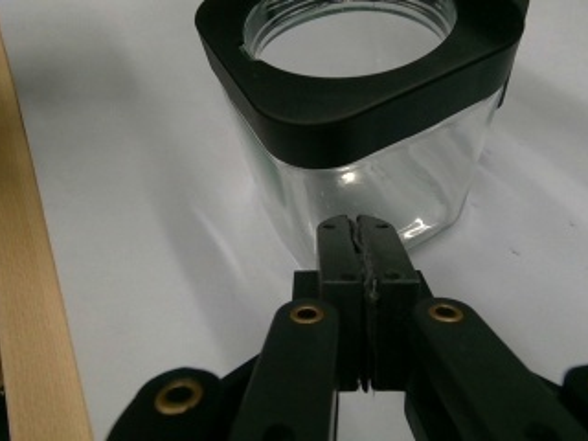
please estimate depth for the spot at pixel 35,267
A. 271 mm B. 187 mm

B

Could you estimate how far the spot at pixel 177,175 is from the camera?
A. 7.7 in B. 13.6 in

A

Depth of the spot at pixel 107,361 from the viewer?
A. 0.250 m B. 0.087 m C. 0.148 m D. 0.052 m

C

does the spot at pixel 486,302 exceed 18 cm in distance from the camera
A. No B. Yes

A

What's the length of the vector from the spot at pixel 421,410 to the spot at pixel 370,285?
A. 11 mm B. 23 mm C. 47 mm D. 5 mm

B

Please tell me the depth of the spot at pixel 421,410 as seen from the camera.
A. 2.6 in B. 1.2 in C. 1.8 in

A

